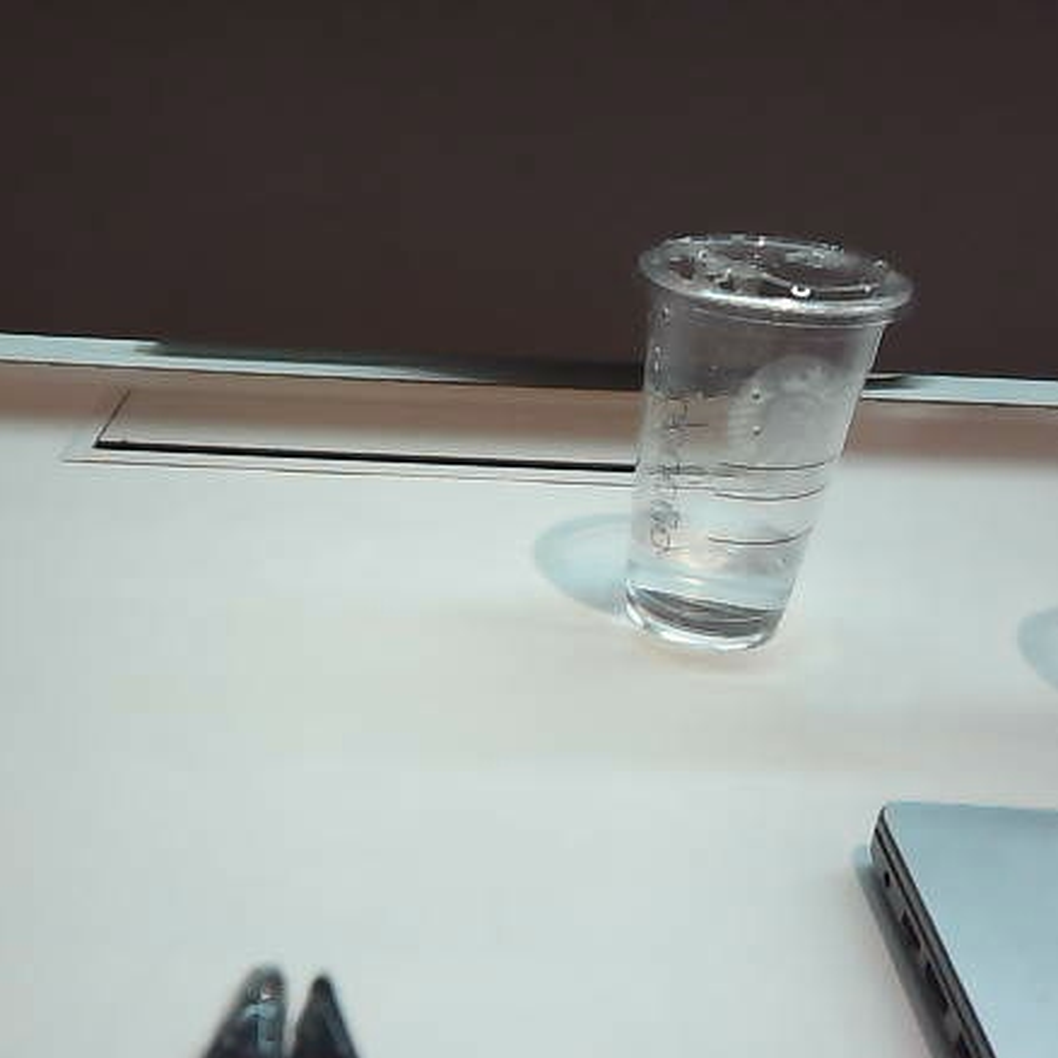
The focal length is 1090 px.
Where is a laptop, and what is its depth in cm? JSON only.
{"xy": [1020, 909], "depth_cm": 29.7}
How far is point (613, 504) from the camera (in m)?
0.568
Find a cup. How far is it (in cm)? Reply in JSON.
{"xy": [762, 324], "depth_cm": 36.9}
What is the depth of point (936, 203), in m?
0.638
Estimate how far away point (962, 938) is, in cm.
28.8
